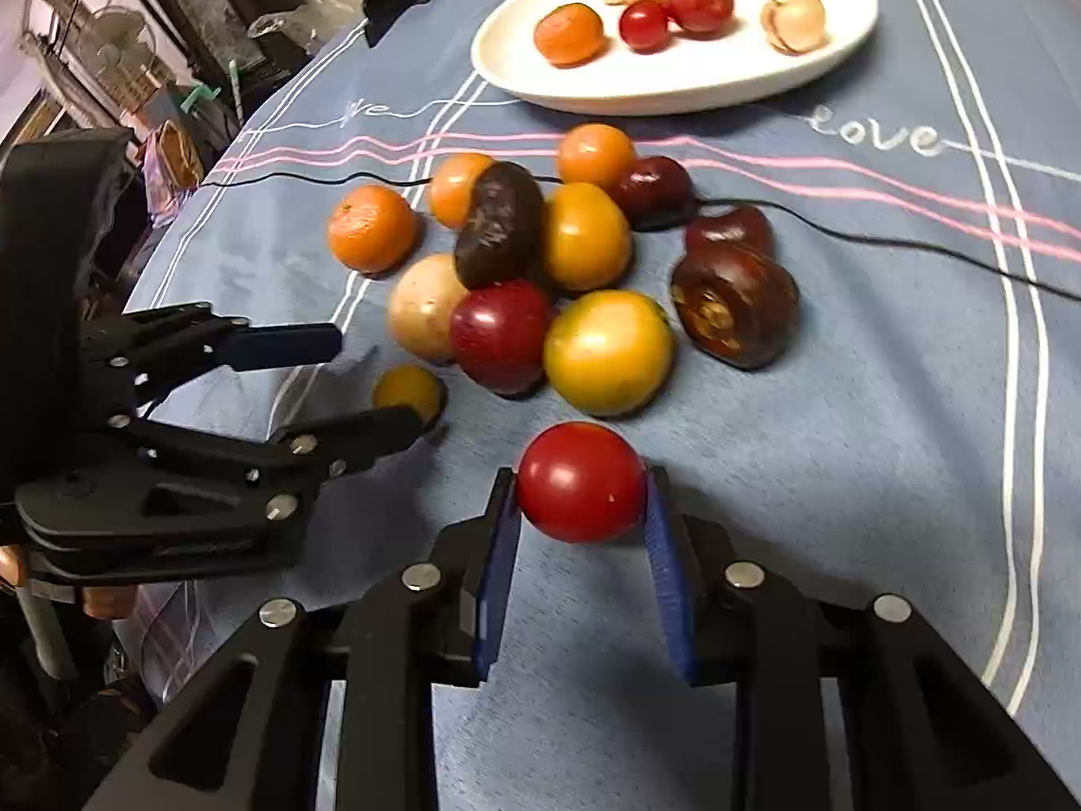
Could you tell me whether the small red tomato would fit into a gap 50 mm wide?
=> yes
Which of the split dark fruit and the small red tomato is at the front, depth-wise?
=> the small red tomato
